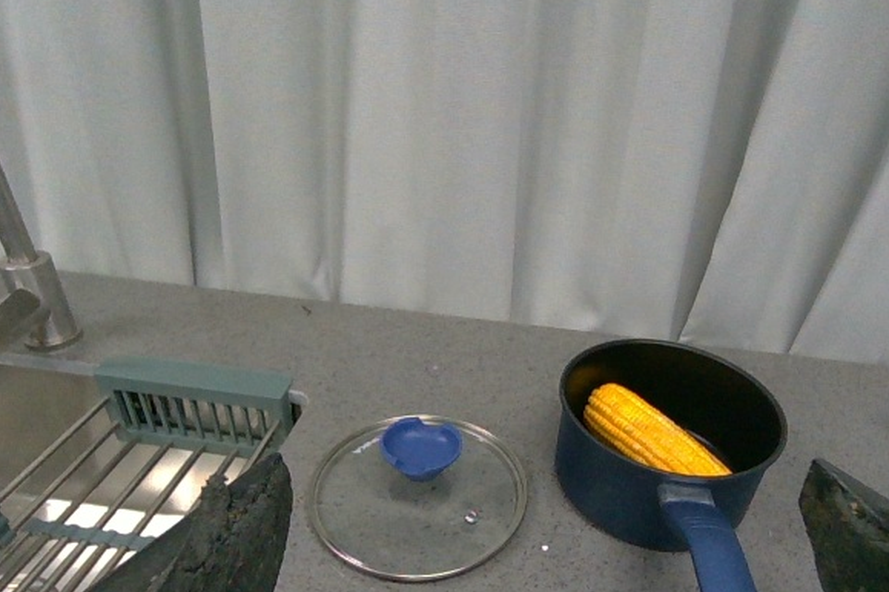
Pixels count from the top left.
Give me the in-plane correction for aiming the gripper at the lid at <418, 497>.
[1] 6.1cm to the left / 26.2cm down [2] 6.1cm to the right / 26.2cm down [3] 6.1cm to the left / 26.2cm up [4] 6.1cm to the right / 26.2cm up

1

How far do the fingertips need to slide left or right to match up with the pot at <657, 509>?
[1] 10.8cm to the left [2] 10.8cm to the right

2

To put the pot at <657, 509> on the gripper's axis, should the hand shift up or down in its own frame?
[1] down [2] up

1

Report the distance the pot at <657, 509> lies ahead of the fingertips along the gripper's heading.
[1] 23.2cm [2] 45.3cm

1

